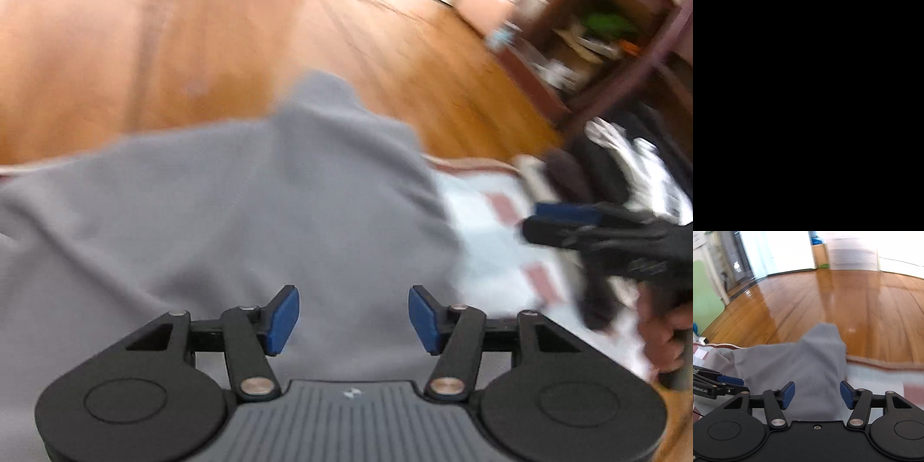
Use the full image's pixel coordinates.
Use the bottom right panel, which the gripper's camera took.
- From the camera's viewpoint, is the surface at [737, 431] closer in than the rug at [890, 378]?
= yes
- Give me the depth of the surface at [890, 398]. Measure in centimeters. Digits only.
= 7.2
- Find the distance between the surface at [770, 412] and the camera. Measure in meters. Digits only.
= 0.064
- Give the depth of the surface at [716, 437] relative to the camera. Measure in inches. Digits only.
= 1.5
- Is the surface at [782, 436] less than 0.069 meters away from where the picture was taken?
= yes
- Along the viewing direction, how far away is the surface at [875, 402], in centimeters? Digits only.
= 7.9
